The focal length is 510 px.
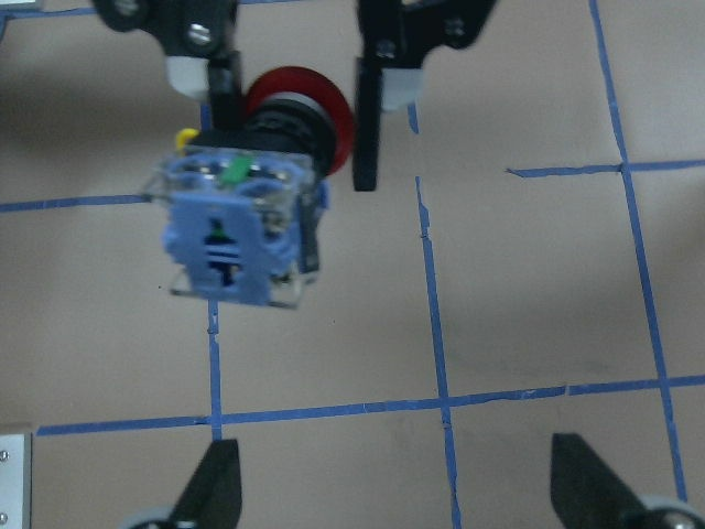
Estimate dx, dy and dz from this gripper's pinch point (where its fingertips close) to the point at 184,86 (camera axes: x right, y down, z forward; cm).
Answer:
(-6.7, -11.7, 0.6)

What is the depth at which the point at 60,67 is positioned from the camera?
598 millimetres

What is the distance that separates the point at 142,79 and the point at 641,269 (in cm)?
61.1

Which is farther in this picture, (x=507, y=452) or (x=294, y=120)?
(x=507, y=452)

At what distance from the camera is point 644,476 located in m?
0.53

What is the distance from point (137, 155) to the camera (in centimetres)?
58.0

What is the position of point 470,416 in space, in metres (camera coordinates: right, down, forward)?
(0.118, 0.163, 0.535)

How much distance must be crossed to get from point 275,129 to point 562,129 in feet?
1.67

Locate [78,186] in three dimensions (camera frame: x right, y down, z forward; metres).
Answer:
(-0.315, -0.084, 0.572)

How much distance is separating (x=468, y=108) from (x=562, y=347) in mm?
290

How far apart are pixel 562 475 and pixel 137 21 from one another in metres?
0.17

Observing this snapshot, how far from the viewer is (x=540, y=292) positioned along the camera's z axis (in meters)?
0.56

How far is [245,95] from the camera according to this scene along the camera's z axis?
0.18 m

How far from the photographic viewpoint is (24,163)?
0.58 metres

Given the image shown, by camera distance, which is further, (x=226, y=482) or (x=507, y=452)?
(x=507, y=452)

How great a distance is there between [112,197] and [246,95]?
1.486 feet

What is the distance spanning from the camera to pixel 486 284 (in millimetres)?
559

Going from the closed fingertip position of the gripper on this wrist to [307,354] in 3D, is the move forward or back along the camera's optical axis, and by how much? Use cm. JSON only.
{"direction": "forward", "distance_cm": 38.4}

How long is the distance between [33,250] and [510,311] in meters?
0.53

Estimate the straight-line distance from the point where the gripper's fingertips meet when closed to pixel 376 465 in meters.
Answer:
0.40

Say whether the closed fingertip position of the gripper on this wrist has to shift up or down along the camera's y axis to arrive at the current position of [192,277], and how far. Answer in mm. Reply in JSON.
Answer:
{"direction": "up", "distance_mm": 55}

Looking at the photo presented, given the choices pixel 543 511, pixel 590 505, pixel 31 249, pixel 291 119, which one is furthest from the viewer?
pixel 31 249

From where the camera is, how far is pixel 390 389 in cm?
53.9

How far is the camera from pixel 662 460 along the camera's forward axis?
53.0cm

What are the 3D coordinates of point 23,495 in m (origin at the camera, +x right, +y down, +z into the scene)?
(-0.332, 0.233, 0.501)

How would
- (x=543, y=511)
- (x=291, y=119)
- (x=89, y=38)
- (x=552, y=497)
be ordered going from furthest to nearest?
(x=89, y=38) → (x=543, y=511) → (x=291, y=119) → (x=552, y=497)
